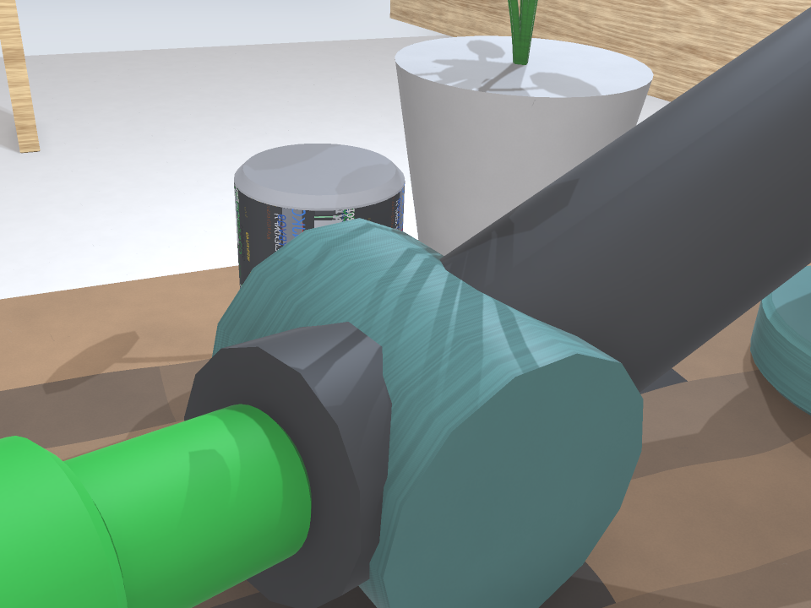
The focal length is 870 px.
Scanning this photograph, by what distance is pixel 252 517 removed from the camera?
231 mm

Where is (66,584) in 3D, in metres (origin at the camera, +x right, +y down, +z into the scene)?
(-0.071, 0.059, 0.184)

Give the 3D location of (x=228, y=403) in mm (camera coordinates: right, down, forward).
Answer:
(-55, 31, 269)

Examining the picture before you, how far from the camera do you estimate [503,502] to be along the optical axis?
265 mm

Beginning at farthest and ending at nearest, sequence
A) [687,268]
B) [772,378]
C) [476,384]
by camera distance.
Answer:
1. [772,378]
2. [687,268]
3. [476,384]

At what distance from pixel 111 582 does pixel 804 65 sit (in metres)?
0.29

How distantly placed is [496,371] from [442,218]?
0.824ft

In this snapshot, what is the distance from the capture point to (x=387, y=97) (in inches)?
148.06

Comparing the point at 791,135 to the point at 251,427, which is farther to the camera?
the point at 791,135

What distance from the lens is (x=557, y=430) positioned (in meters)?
0.27

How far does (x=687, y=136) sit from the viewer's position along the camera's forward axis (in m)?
0.31

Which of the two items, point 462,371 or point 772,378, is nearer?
point 462,371

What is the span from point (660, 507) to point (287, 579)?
0.17 meters

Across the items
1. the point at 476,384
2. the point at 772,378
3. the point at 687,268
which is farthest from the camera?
the point at 772,378

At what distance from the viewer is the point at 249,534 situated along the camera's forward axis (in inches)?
9.08

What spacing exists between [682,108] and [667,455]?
15.5 cm

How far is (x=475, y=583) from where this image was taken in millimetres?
274

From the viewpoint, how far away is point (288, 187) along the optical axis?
0.36m

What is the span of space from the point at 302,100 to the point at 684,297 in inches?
138.22

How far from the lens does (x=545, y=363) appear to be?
24.9 centimetres

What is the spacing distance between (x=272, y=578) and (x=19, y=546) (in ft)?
0.34

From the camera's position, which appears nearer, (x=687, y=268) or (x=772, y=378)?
(x=687, y=268)

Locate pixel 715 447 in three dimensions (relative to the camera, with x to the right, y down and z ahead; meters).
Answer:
(0.140, 0.065, 0.396)
